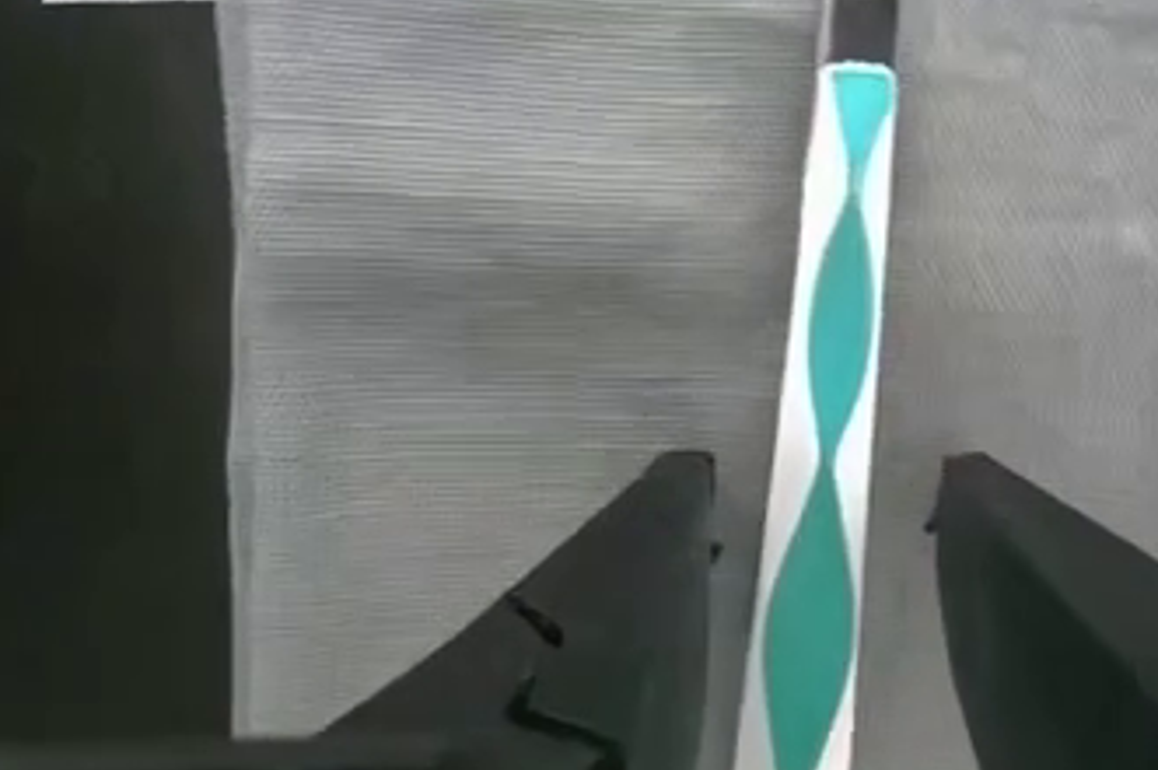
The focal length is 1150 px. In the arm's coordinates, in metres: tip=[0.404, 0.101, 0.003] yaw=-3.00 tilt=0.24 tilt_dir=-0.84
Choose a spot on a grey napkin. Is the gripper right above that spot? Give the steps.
Grey napkin: pixel (467, 222)
Where the gripper would land: (843, 518)
Offset right in the image ≈ -0.033 m
Offset up in the image ≈ 0.028 m
Image right, in the arm's axes = (cos(yaw), sin(yaw)) = (cos(-3.00), sin(-3.00)) = (-0.990, -0.141)
Image up, in the arm's axes = (-sin(yaw), cos(yaw)) = (0.141, -0.990)
Move = offset right · image right + offset up · image up = -0.033 · (-0.990, -0.141) + 0.028 · (0.141, -0.990) = (0.037, -0.023) m
Target = tip + move = (0.404, 0.101) + (0.037, -0.023) = (0.441, 0.078) m
Length of the move = √(0.037² + (-0.023)²) = 0.044 m
Lined up (within 0.02 m)? 0.044 ≥ 0.02, so no
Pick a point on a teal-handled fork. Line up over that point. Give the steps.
Teal-handled fork: pixel (830, 397)
Where the gripper would land: (843, 518)
Offset right in the image ≈ -0.001 m
Offset up in the image ≈ 0.012 m
Image right, in the arm's axes = (cos(yaw), sin(yaw)) = (cos(-3.00), sin(-3.00)) = (-0.990, -0.141)
Image up, in the arm's axes = (-sin(yaw), cos(yaw)) = (0.141, -0.990)
Move = offset right · image right + offset up · image up = -0.001 · (-0.990, -0.141) + 0.012 · (0.141, -0.990) = (0.003, -0.012) m
Target = tip + move = (0.404, 0.101) + (0.003, -0.012) = (0.407, 0.089) m
Length of the move = √(0.003² + (-0.012)²) = 0.012 m
Lined up before the move (within 0.02 m)? 0.012 < 0.02, so yes
